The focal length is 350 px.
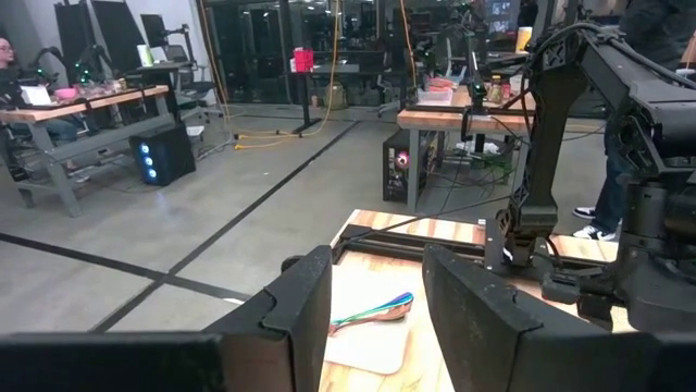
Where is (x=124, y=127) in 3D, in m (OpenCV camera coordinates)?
(-2.156, -0.681, 3.331)

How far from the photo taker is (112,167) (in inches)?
155.02

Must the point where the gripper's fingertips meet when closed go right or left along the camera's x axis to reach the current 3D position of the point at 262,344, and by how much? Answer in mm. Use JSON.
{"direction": "left", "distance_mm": 21}

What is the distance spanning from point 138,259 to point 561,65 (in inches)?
102.07

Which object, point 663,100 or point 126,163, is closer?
point 663,100

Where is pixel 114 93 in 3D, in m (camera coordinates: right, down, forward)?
(-2.077, -0.936, 3.072)

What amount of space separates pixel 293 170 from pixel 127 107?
1.74 metres

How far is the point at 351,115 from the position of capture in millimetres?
5411

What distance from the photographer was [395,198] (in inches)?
110.40

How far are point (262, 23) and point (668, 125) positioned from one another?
5.59 metres

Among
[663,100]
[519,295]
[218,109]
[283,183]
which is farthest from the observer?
[218,109]

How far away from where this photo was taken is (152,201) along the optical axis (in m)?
3.14

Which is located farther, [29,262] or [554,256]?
[29,262]

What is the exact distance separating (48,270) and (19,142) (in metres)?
1.51

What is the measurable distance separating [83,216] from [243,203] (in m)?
1.34

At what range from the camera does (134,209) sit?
302.1cm

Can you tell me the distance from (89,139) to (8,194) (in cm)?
117.4

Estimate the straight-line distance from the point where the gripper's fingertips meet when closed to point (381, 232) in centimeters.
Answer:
73.6

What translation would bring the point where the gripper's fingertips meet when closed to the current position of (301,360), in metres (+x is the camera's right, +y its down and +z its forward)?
(-0.019, 0.011, -0.044)

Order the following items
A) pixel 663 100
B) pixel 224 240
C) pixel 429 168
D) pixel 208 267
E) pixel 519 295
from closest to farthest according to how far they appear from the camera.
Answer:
pixel 519 295, pixel 663 100, pixel 208 267, pixel 224 240, pixel 429 168

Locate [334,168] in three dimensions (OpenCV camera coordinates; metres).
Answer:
(-0.165, -0.323, 3.667)

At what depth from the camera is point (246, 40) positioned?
5.23 meters

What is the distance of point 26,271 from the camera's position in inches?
89.81

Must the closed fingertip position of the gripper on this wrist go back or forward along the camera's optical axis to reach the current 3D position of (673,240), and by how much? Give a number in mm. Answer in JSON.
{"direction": "forward", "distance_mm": 203}

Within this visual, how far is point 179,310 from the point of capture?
1.89 metres

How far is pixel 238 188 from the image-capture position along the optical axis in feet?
10.91
